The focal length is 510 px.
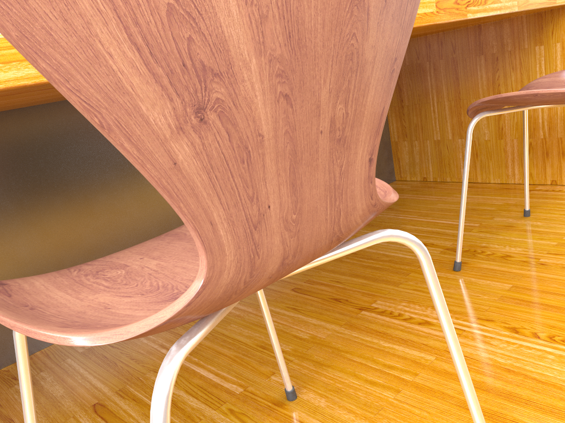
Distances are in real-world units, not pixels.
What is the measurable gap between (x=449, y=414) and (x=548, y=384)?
0.16 m

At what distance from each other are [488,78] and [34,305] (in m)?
1.69

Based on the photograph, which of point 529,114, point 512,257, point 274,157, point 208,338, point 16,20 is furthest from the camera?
point 529,114

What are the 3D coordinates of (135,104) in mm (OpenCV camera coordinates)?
(-77, -56, 267)

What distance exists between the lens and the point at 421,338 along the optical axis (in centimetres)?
96

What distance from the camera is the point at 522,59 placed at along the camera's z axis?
164 cm

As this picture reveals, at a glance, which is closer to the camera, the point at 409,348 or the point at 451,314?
the point at 409,348

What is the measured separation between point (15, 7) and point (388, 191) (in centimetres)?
36

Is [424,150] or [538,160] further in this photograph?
[424,150]

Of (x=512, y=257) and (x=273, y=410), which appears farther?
(x=512, y=257)

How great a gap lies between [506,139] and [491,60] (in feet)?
0.90

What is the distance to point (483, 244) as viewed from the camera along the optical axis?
1.33 metres

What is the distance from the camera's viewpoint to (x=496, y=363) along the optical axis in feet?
2.76

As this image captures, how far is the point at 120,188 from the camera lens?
1.32m

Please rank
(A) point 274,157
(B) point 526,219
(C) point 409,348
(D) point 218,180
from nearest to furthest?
(D) point 218,180
(A) point 274,157
(C) point 409,348
(B) point 526,219

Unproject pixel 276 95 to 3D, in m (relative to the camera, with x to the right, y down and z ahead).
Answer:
(0.00, -0.07, 0.33)

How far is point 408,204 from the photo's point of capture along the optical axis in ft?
5.88

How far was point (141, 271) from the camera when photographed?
0.49 meters

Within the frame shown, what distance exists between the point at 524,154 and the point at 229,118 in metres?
1.28

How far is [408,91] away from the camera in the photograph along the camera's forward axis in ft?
6.47

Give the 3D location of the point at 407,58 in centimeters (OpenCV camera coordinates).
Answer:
(48, -58, 193)

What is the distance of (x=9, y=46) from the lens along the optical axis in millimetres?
474

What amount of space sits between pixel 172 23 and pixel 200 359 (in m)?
0.87
